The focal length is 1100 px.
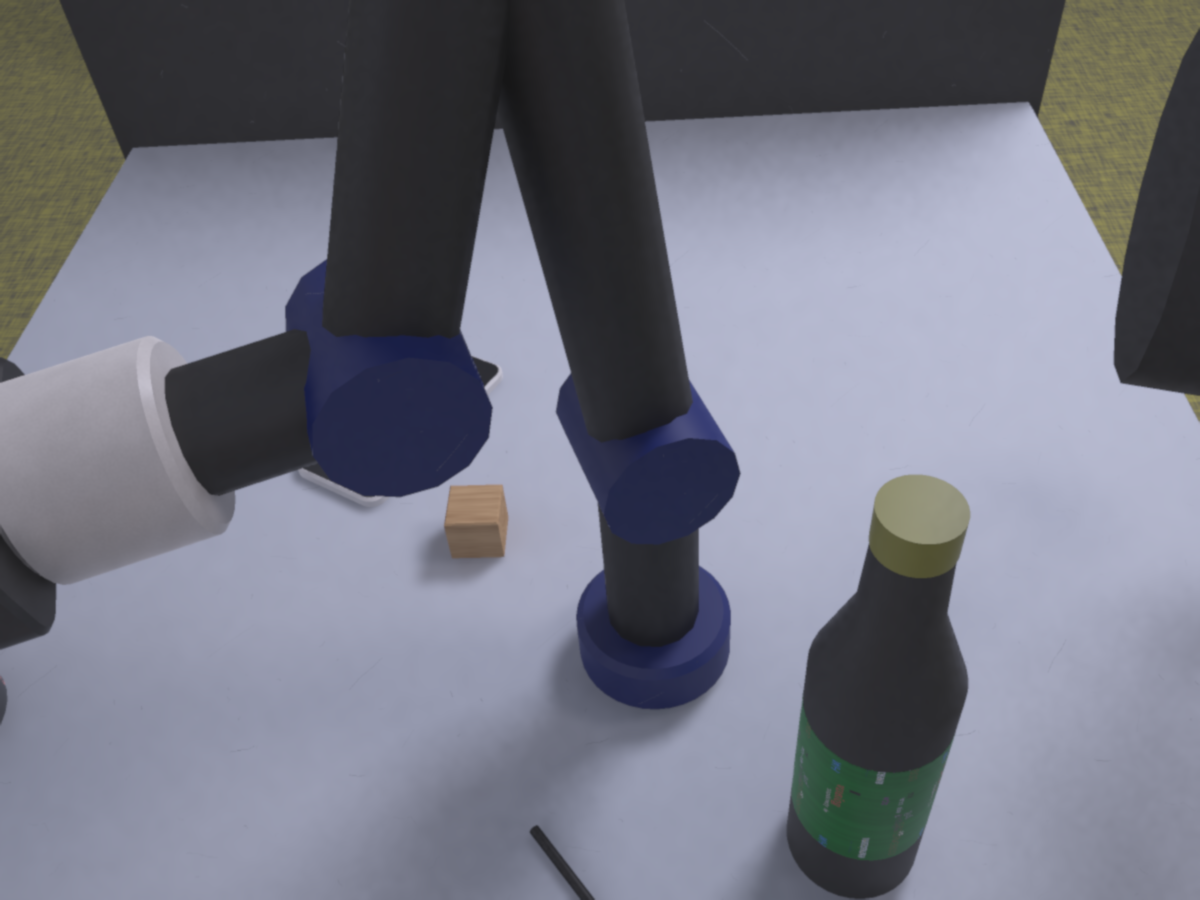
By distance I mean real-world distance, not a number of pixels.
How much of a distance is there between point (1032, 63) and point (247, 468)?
832 mm

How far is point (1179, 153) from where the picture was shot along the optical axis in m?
0.320

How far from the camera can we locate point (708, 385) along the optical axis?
2.442 feet

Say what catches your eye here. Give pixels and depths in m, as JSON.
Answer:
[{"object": "bottle", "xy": [882, 698], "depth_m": 0.393}]

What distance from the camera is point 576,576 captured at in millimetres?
637

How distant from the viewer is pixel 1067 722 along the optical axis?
55.2 cm

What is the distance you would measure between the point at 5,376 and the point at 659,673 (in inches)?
12.51

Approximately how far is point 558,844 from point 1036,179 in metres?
0.663

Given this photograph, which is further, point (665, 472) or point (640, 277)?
point (665, 472)

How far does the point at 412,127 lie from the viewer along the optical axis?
0.320 m

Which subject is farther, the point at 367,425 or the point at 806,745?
the point at 806,745

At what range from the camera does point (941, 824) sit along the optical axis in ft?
1.704

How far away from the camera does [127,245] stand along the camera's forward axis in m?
0.908

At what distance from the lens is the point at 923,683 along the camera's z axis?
389 millimetres

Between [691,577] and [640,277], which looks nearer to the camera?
[640,277]

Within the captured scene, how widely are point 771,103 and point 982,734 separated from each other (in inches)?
24.62

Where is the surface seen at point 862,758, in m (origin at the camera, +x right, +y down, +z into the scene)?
(0.098, 0.115, 0.413)

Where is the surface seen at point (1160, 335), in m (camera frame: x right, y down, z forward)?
(0.154, -0.031, 0.304)
